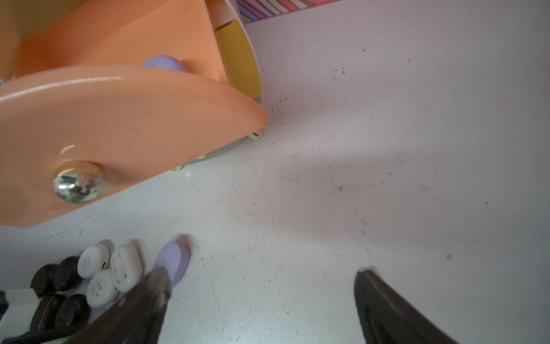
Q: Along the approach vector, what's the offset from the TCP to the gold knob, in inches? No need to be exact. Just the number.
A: 1
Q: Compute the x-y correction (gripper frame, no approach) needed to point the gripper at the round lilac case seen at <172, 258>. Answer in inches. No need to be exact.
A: 5 left, then 5 down
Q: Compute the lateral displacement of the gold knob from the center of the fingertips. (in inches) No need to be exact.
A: 4 left
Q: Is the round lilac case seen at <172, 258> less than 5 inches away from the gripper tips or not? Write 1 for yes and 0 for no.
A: 0
